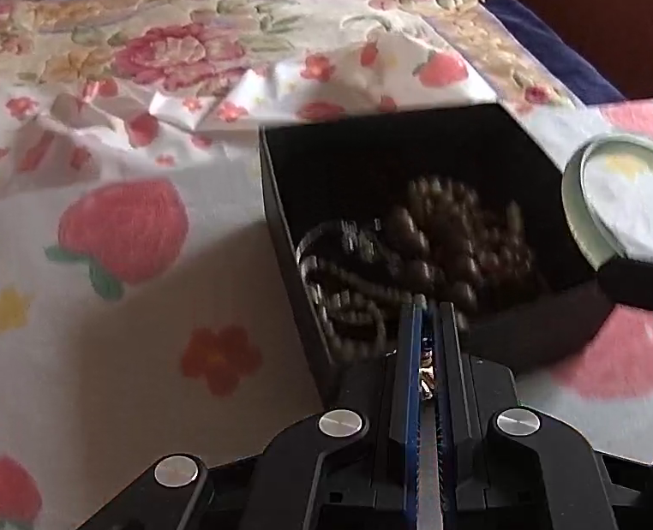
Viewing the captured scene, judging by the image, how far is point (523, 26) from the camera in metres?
1.07

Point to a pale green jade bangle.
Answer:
(578, 223)

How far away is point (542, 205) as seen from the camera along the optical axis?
0.23 m

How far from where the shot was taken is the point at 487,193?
0.28 metres

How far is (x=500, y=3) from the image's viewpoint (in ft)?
3.77

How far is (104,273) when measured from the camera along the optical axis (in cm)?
25.1

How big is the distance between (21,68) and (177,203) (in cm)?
88.4

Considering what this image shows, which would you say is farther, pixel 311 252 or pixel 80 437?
pixel 311 252

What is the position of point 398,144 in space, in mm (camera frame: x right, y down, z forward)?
(36, -60, 256)

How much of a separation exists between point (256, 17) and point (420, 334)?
3.631 ft

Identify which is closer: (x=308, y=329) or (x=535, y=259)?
(x=308, y=329)

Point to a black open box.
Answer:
(291, 197)

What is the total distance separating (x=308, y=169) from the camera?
251mm

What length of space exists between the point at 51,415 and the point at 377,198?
0.19 metres

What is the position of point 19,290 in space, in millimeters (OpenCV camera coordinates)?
(-161, 19, 242)

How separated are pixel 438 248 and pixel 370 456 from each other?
0.520ft

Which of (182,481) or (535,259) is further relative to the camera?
(535,259)

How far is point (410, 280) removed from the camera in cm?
21.4

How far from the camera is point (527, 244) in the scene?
0.25 meters
